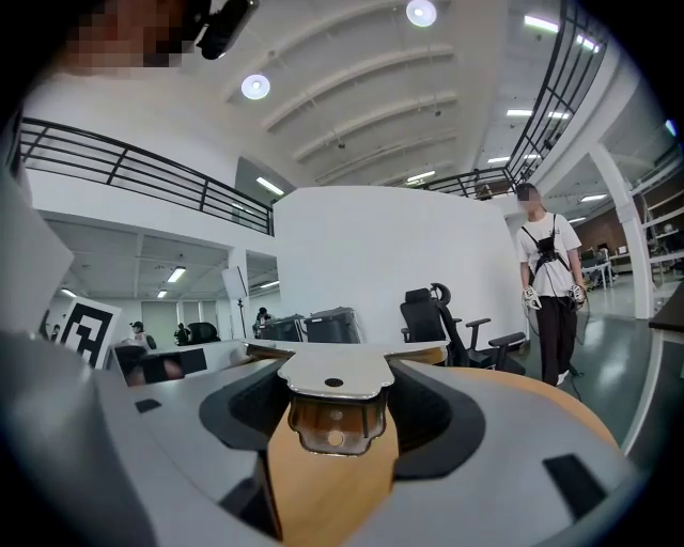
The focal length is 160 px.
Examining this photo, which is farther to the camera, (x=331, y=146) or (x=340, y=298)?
(x=331, y=146)

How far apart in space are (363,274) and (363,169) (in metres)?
5.85

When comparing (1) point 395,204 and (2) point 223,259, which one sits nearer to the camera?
(1) point 395,204

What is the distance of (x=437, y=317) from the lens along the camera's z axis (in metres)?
1.85

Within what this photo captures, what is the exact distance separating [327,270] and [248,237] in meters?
1.60

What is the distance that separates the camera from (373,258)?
2.40 meters

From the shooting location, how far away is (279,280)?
311.5cm

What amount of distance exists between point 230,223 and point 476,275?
392.8 centimetres

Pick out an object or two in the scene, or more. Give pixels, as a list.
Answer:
- clip (333,377)
- person (546,282)

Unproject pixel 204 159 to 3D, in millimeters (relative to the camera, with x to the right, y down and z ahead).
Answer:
(-2671, -2378, 2250)

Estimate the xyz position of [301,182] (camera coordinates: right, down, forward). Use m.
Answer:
(-1.248, -3.313, 5.035)

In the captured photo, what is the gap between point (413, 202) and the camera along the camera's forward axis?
2.26 m

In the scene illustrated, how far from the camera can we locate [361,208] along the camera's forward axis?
2561 mm

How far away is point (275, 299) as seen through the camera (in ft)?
19.86

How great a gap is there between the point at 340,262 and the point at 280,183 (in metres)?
3.71

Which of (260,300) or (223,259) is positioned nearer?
(223,259)

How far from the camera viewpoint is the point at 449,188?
376.7cm

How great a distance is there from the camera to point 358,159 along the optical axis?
5.49 metres
